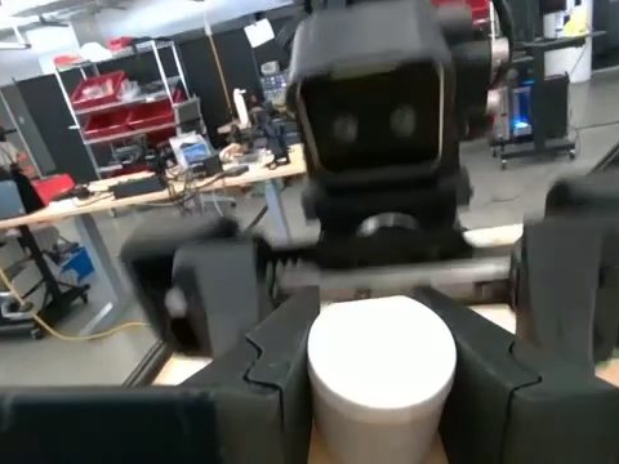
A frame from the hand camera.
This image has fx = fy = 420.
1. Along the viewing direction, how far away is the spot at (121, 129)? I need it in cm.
451.9 cm
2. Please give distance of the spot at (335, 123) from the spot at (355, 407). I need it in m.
0.094 m
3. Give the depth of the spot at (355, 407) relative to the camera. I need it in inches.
2.6 in
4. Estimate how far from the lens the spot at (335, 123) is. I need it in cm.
13.6 cm
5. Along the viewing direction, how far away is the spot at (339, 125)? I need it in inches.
5.4 in
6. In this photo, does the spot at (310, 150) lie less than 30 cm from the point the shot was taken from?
yep
